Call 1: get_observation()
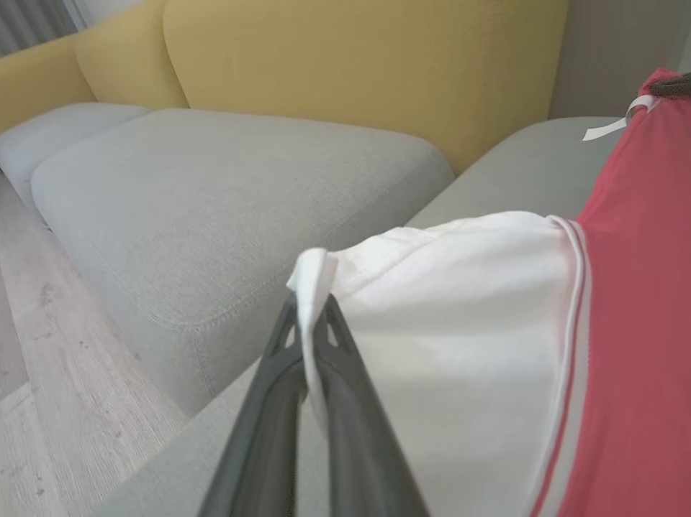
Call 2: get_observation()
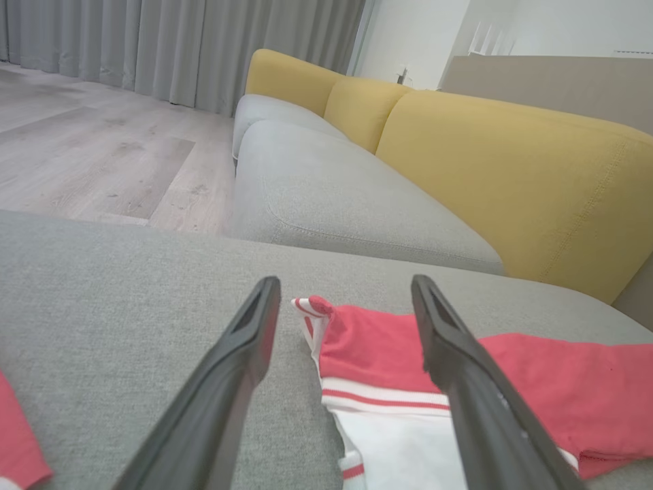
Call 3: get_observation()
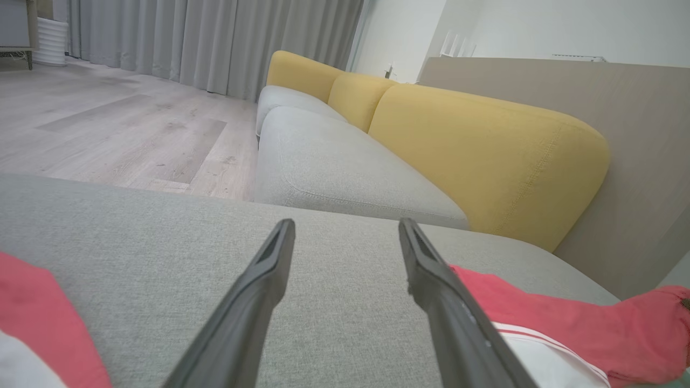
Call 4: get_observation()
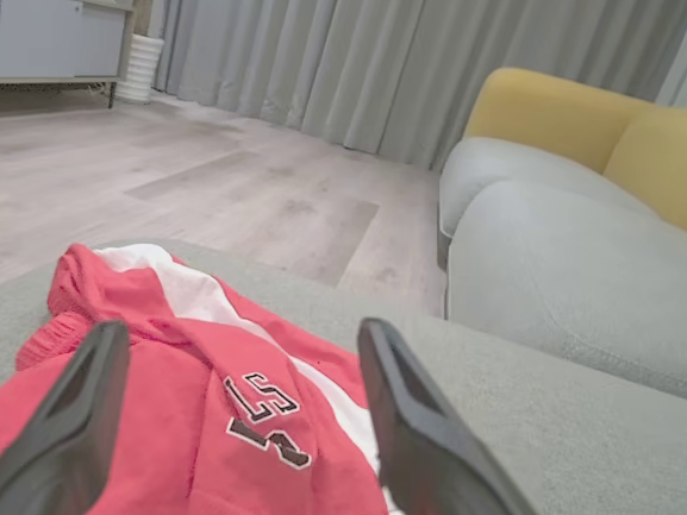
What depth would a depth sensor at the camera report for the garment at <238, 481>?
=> ~20.5 centimetres
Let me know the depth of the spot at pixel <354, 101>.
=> ~372.3 centimetres
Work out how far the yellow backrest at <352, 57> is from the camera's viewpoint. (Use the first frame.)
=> ~69.9 centimetres
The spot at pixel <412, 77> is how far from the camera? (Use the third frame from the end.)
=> ~205.9 centimetres
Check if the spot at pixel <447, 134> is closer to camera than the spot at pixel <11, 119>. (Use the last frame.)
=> no
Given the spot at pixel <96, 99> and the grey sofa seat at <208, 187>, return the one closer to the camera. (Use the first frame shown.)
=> the grey sofa seat at <208, 187>
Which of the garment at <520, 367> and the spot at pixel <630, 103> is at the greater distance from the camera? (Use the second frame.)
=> the spot at pixel <630, 103>
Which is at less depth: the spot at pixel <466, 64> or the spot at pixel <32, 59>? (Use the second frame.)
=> the spot at pixel <466, 64>
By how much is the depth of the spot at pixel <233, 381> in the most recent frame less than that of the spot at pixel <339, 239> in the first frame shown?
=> 22.9 centimetres
